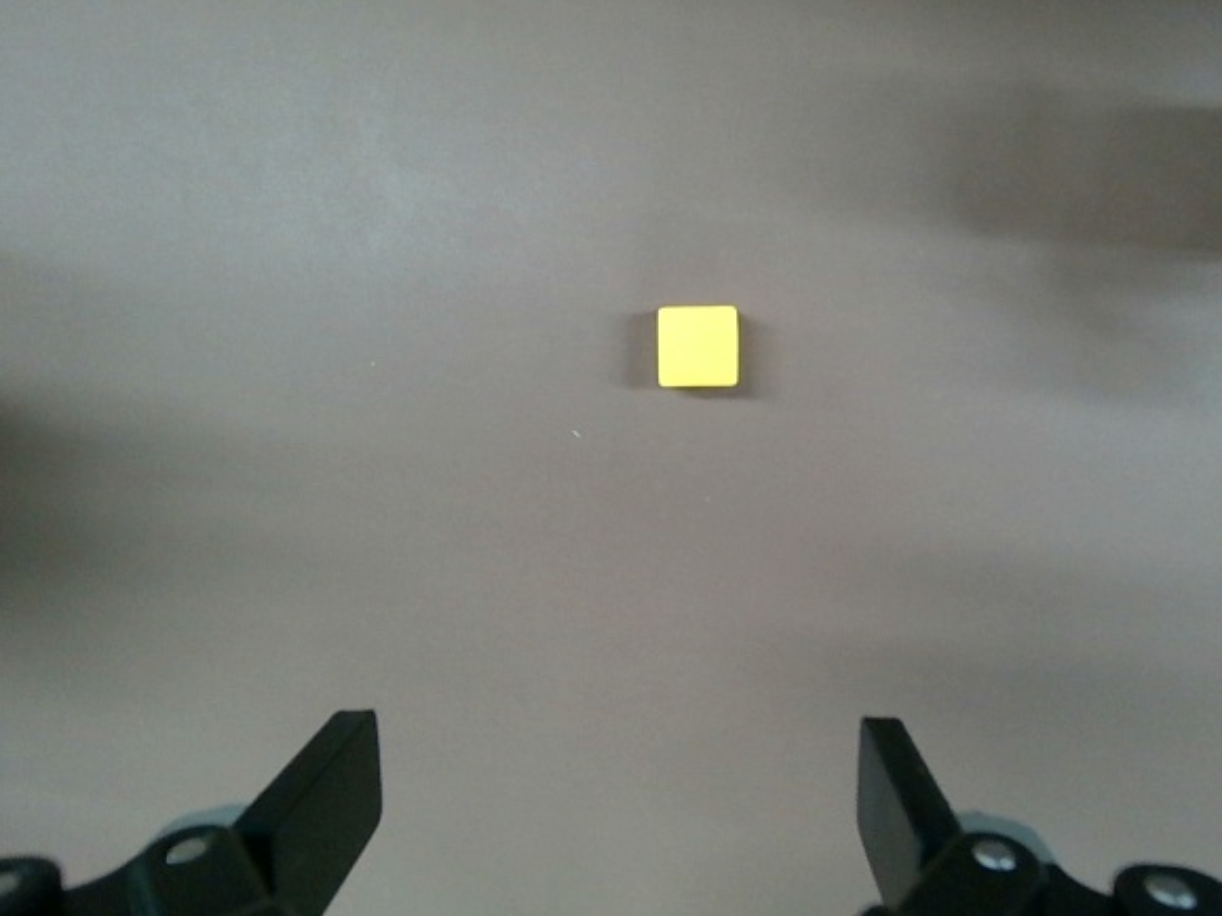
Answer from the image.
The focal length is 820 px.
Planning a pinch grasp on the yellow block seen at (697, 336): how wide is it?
Maybe 5.0 centimetres.
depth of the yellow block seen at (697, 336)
50.9 centimetres, roughly.
